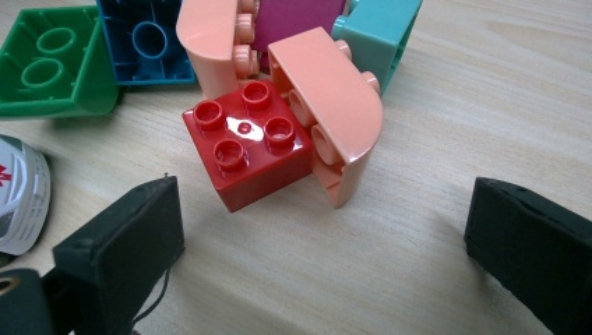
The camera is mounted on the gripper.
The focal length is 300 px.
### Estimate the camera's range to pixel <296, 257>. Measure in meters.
0.095

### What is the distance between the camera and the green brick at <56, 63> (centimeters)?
10.5

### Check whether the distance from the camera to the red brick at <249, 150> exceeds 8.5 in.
no

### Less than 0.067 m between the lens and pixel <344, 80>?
no

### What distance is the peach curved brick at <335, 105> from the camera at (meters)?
0.083

